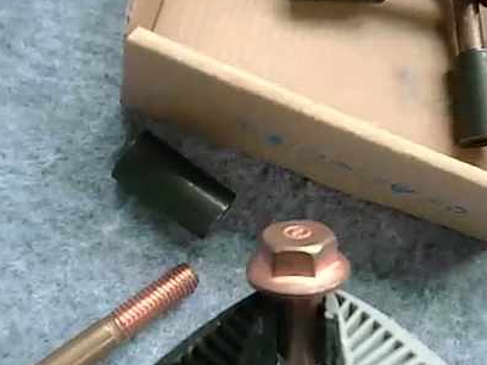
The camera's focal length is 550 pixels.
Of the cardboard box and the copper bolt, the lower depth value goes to the copper bolt.
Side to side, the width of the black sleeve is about 1.8 cm.
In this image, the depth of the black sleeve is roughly 16.4 cm.
